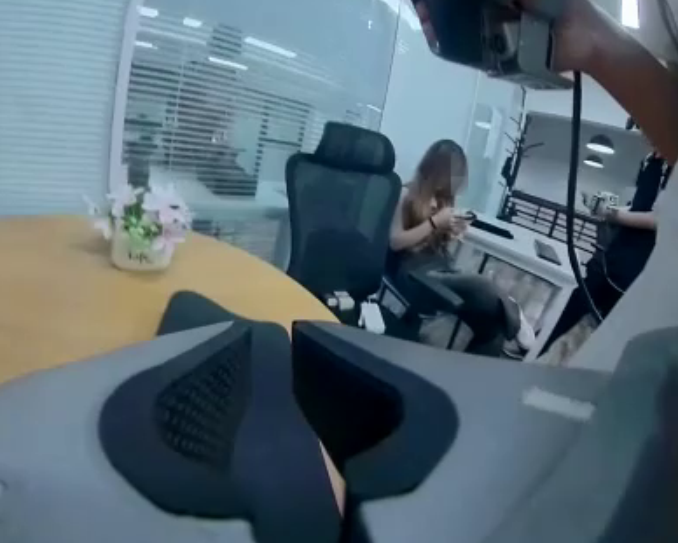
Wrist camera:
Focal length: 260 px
estimated depth of the seated person at column 437, row 217 (centimeters) = 132
which nearer point column 217, row 63 or point column 336, row 119 = point column 217, row 63
depth to the office chair at column 339, row 199 (centimeters) = 105
